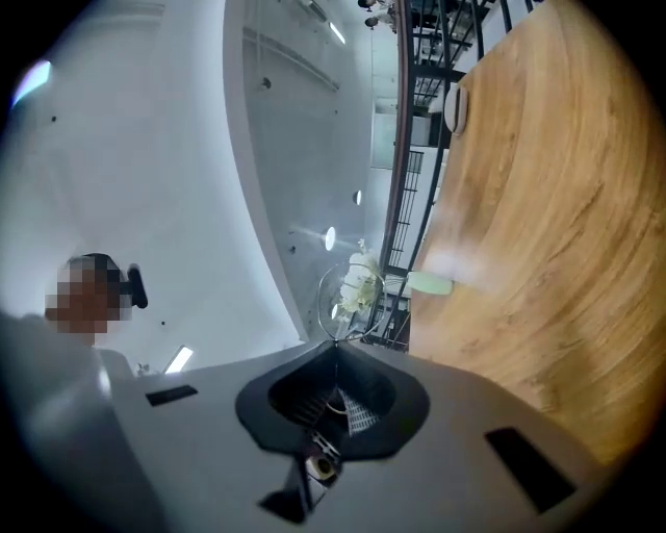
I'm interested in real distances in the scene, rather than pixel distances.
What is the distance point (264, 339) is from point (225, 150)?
10.182 ft

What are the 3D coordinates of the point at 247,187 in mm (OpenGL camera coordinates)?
(-744, 664, -1151)

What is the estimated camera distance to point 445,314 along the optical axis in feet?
1.209

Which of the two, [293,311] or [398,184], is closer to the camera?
[398,184]

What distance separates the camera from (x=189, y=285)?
1.998m

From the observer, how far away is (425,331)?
48.8 centimetres

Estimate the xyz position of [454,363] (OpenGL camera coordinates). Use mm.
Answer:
(252, -206, -254)

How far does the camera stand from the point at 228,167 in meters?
1.017

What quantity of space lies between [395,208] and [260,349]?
3.269m

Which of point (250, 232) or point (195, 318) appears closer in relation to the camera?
point (250, 232)

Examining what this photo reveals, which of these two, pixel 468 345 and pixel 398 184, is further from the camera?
pixel 398 184

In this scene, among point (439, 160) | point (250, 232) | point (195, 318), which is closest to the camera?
point (439, 160)

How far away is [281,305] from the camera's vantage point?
7.291ft

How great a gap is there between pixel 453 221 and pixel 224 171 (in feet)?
5.280

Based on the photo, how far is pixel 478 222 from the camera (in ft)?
0.911

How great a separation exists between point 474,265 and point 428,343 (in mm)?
289

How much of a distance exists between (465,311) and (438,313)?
15.3cm

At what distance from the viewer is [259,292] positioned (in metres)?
2.239

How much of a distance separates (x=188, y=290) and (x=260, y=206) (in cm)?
202.4

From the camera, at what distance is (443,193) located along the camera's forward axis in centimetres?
54.3

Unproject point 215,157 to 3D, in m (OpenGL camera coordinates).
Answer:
(-1.021, 0.931, -0.997)

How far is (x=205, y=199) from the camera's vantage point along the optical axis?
138.0cm

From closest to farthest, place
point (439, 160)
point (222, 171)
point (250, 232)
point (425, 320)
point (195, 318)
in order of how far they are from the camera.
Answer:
point (425, 320) → point (439, 160) → point (222, 171) → point (250, 232) → point (195, 318)
